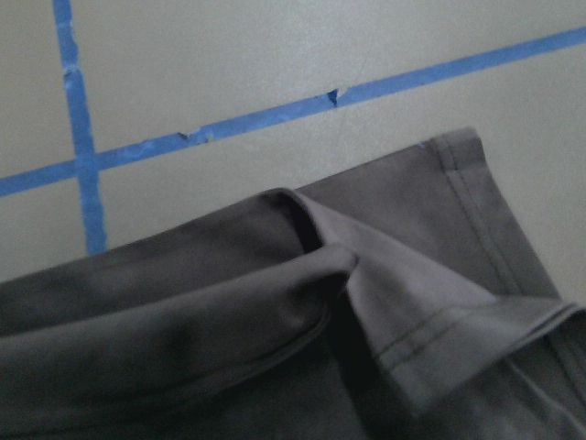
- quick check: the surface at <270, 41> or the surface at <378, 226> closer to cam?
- The surface at <378, 226> is closer to the camera.
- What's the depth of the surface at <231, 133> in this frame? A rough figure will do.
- Around 21 cm.
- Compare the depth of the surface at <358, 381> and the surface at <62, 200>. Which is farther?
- I'd go with the surface at <62, 200>.
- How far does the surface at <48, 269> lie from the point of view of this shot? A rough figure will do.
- About 19 cm from the camera.
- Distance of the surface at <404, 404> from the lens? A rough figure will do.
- 16 cm, roughly.
